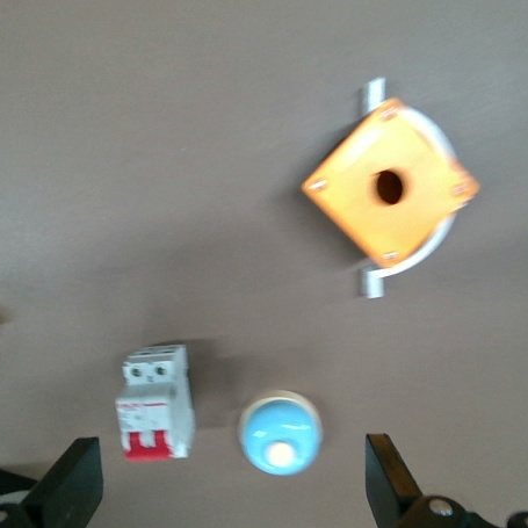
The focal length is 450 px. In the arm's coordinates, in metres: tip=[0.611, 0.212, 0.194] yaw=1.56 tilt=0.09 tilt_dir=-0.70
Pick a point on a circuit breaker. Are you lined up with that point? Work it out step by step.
Circuit breaker: pixel (156, 402)
Going straight down, the gripper lands at: (260, 311)
Gap right in the picture ≈ -0.068 m
Gap up in the picture ≈ -0.047 m
Picture right, in the arm's axes = (cos(yaw), sin(yaw)) = (cos(1.56), sin(1.56)) = (0.011, 1.000)
Picture up, in the arm's axes = (-sin(yaw), cos(yaw)) = (-1.000, 0.011)
Move = gap right * picture right + gap up * picture up = -0.068 * (0.011, 1.000) + (-0.047) * (-1.000, 0.011) = (0.046, -0.069) m
Goal = tip + move = (0.611, 0.212) + (0.046, -0.069) = (0.657, 0.143) m
Distance to move = sqrt(0.046^2 + (-0.069)^2) = 0.083 m
Lined up (within 0.02 m)? 0.083 >= 0.02, so no
